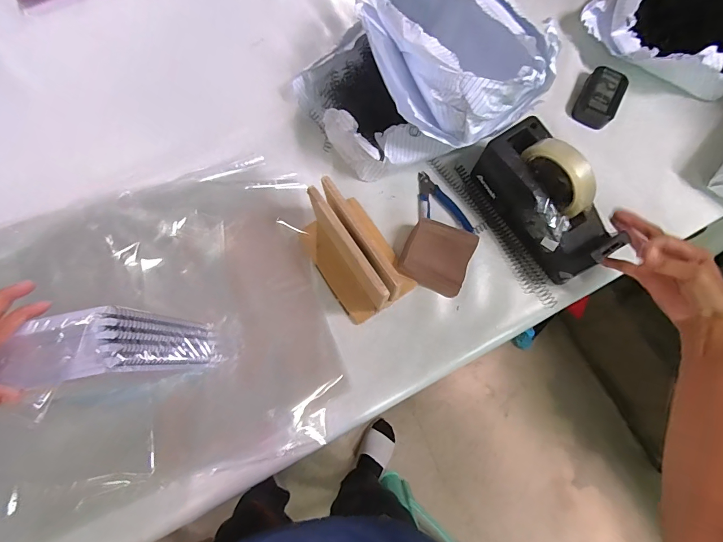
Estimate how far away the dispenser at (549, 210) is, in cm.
47.6
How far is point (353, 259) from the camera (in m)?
0.42
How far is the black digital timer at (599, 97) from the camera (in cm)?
55.9
